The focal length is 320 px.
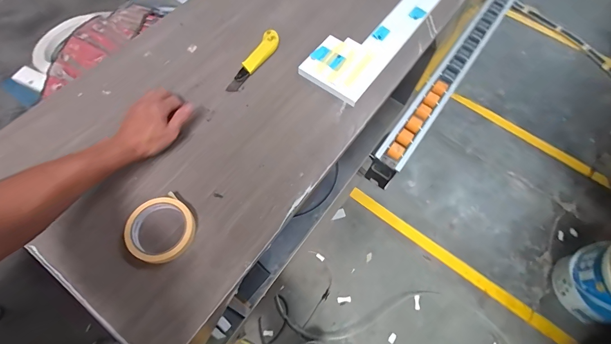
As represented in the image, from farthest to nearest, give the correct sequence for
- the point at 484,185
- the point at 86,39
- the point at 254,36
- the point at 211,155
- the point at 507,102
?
1. the point at 507,102
2. the point at 484,185
3. the point at 86,39
4. the point at 254,36
5. the point at 211,155

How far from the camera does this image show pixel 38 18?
6.325 ft

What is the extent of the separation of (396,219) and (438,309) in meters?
0.405

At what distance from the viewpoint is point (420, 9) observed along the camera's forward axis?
0.722 m

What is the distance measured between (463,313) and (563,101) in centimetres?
132.1

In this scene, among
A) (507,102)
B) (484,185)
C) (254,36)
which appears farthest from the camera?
(507,102)

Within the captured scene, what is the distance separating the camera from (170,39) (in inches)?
26.61

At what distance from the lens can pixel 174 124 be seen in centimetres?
52.7

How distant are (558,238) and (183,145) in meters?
1.703

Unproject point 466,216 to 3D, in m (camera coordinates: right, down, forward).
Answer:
(0.739, 0.201, 1.448)

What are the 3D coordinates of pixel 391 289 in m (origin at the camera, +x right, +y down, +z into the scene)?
(0.364, 0.495, 1.331)

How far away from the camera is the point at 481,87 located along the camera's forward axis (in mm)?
1877

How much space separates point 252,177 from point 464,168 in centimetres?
136.3

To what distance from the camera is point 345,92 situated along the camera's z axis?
618 millimetres

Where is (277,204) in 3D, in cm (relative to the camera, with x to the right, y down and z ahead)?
(-4.8, 5.4, 52.9)

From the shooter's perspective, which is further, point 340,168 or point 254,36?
point 340,168

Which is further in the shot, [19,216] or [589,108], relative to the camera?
[589,108]

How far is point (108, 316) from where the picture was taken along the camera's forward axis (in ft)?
1.454

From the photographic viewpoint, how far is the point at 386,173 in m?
0.614

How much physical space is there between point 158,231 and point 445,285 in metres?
1.246

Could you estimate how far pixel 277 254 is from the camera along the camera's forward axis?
93.4 centimetres

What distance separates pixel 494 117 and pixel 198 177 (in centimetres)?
167.7

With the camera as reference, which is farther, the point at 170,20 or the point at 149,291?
the point at 170,20
